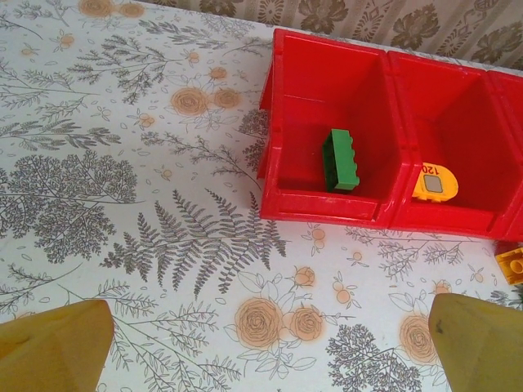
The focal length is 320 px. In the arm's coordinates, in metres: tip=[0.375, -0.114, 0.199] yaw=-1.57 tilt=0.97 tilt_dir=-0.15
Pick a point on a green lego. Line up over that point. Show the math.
Green lego: pixel (340, 167)
Going straight down, the gripper lands at: (220, 349)
Offset right in the picture: about 0.101 m
Offset up in the picture: about 0.158 m
Picture right, in the arm's axes = (cos(yaw), sin(yaw)) = (cos(-1.57), sin(-1.57)) = (0.001, -1.000)
Picture up, in the arm's axes = (-sin(yaw), cos(yaw)) = (1.000, 0.001)
Move = offset right * picture right + offset up * picture up = 0.101 * (0.001, -1.000) + 0.158 * (1.000, 0.001) = (0.158, -0.101) m
New position = tip + move = (0.375, -0.114) + (0.158, -0.101) = (0.533, -0.215) m
Distance to move = sqrt(0.158^2 + (-0.101)^2) = 0.188 m
Lined up before the move (within 0.02 m)? 0.188 >= 0.02, so no
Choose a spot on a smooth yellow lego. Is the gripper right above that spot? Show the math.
Smooth yellow lego: pixel (509, 260)
Going straight down, the gripper lands at: (220, 349)
Offset right in the picture: about 0.292 m
Offset up in the picture: about 0.084 m
Picture right, in the arm's axes = (cos(yaw), sin(yaw)) = (cos(-1.57), sin(-1.57)) = (0.001, -1.000)
Picture up, in the arm's axes = (-sin(yaw), cos(yaw)) = (1.000, 0.001)
Move = offset right * picture right + offset up * picture up = 0.292 * (0.001, -1.000) + 0.084 * (1.000, 0.001) = (0.084, -0.292) m
New position = tip + move = (0.375, -0.114) + (0.084, -0.292) = (0.459, -0.406) m
Distance to move = sqrt(0.084^2 + (-0.292)^2) = 0.304 m
Lined up (within 0.02 m)? 0.304 >= 0.02, so no
